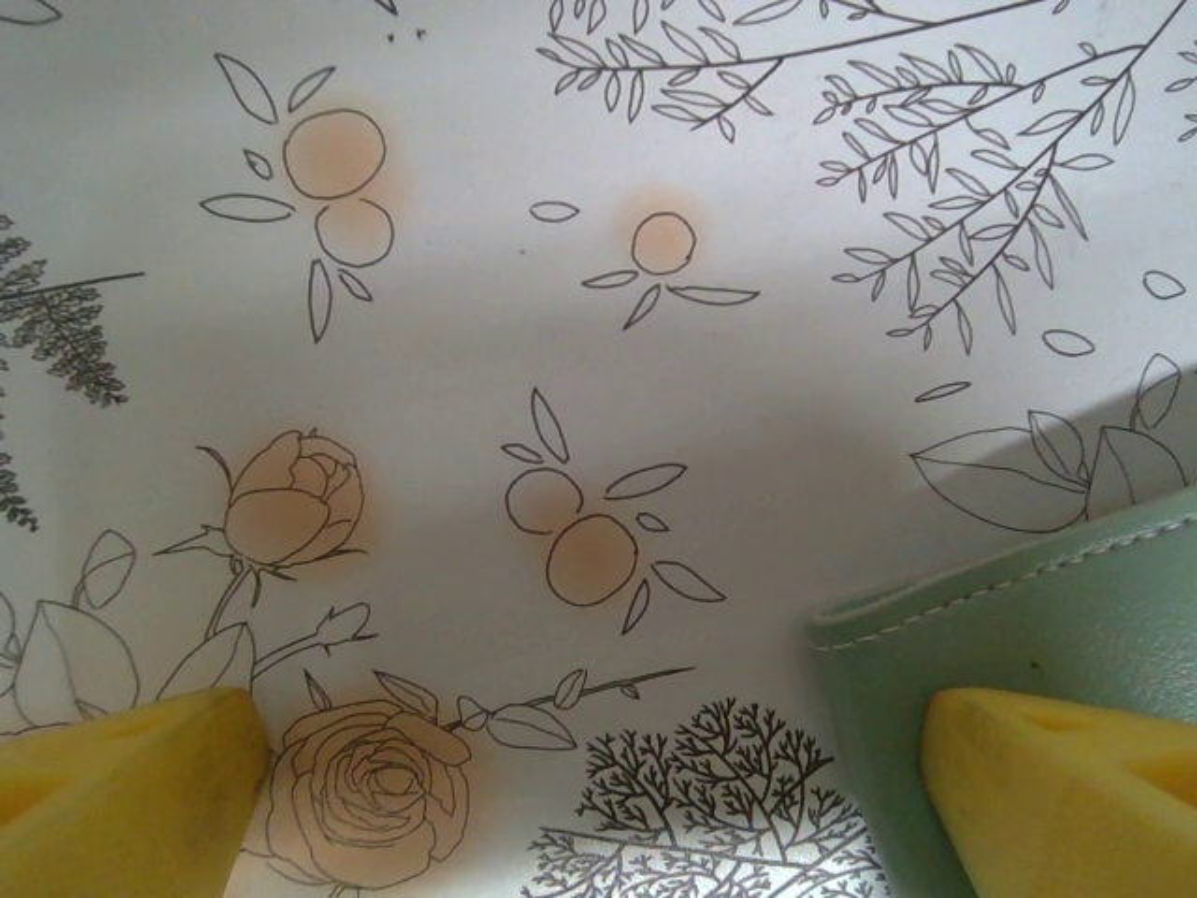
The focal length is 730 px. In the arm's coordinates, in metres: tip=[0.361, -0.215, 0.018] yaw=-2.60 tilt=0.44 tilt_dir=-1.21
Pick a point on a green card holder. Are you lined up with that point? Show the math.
Green card holder: pixel (1081, 616)
Going straight down, the gripper lands at: (616, 705)
Offset right in the image ≈ 0.057 m
Offset up in the image ≈ 0.012 m
Image right, in the arm's axes = (cos(yaw), sin(yaw)) = (cos(-2.60), sin(-2.60)) = (-0.857, -0.516)
Image up, in the arm's axes = (-sin(yaw), cos(yaw)) = (0.516, -0.857)
Move = offset right · image right + offset up · image up = 0.057 · (-0.857, -0.516) + 0.012 · (0.516, -0.857) = (-0.043, -0.040) m
Goal = tip + move = (0.361, -0.215) + (-0.043, -0.040) = (0.318, -0.255) m
Distance to move = √((-0.043)² + (-0.040)²) = 0.059 m
Lined up (within 0.02 m)? 0.059 ≥ 0.02, so no
